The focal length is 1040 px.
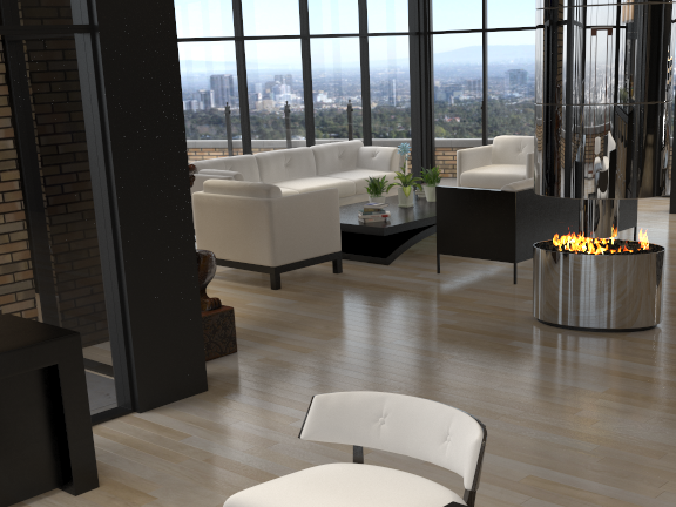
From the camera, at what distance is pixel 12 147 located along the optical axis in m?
5.13

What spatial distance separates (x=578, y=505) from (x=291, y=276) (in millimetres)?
5103

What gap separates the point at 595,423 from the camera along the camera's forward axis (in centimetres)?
522

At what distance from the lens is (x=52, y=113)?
5275 millimetres

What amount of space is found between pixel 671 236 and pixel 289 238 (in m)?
3.98

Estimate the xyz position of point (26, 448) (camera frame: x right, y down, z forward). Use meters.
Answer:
(-1.37, 0.86, 4.51)

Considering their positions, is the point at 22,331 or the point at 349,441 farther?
the point at 22,331

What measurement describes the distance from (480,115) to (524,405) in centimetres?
830

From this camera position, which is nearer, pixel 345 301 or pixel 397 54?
pixel 345 301

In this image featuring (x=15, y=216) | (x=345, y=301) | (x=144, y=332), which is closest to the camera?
(x=15, y=216)

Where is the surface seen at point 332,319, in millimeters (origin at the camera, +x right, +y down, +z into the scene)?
(-38, 485, 7543)

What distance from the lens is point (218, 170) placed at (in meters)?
10.4

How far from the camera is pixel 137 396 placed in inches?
223

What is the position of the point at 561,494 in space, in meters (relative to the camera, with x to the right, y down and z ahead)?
(0.97, 1.04, 4.38)

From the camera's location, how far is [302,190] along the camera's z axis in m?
10.9

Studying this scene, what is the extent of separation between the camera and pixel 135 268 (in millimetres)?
5591

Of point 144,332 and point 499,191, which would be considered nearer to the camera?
point 144,332

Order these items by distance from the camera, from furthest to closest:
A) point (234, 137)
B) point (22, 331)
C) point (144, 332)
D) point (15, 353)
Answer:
1. point (234, 137)
2. point (144, 332)
3. point (22, 331)
4. point (15, 353)

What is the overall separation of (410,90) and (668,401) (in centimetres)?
849

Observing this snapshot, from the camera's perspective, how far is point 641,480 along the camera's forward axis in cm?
449

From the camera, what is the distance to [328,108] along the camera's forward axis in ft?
40.6

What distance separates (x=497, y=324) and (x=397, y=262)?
240 centimetres

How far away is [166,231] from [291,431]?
1.31 meters
